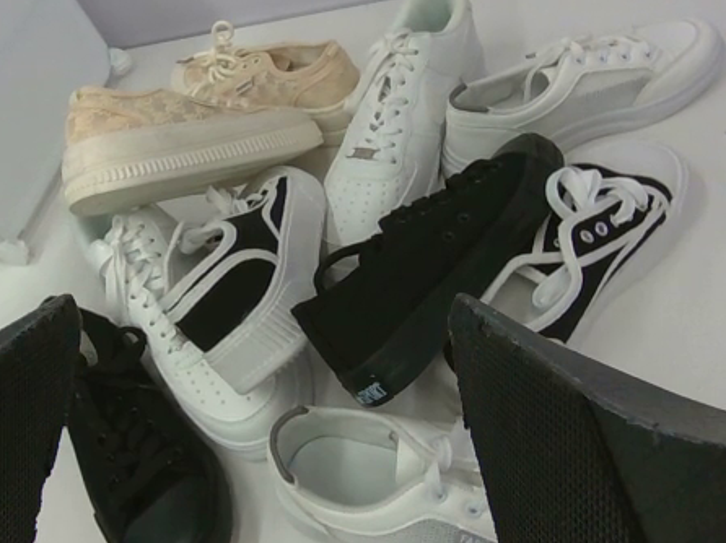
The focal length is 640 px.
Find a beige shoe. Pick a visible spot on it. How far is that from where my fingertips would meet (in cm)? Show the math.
Where the fingertips would meet: at (260, 311), depth ≈ 14.9 cm
Beige shoe: at (150, 147), depth ≈ 45.6 cm
Forward = object depth - fingertip depth = 45.6 - 14.9 = 30.7 cm
Right of the fingertips ≈ -8.3 cm
Down from the fingertips ≈ -7.5 cm
Total distance = √(forward² + right² + down²) = √(30.7² + (-8.3)² + (-7.5)²) = 32.7 cm
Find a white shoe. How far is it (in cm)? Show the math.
Location: (581, 90)
Edge pixels: (449, 131), (722, 46)
Apparent size = √((722 - 449)² + (131 - 46)²) = 286 px
Real size ≈ 22.8 cm
Depth = focal length · real size / apparent size = 640 · 22.8 / 286 = 51.0 cm
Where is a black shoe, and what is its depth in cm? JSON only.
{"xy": [375, 325], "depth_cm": 35.5}
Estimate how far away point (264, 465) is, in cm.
44.5
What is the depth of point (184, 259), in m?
0.46
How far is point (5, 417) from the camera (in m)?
0.11
